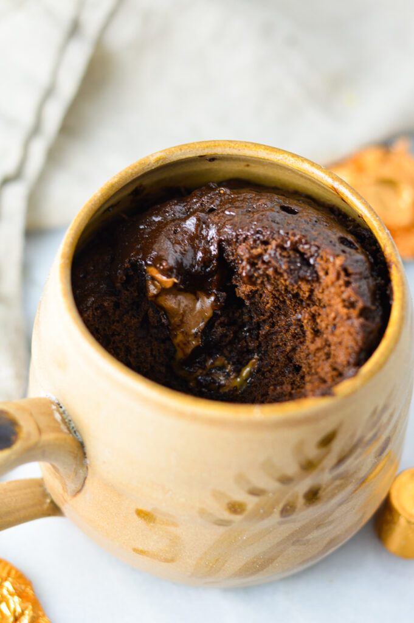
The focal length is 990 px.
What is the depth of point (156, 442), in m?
0.21
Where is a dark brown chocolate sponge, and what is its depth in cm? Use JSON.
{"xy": [236, 292], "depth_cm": 24.7}
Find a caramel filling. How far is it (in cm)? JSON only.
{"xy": [181, 311], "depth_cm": 24.8}
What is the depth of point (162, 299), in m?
0.25
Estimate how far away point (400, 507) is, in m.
0.27
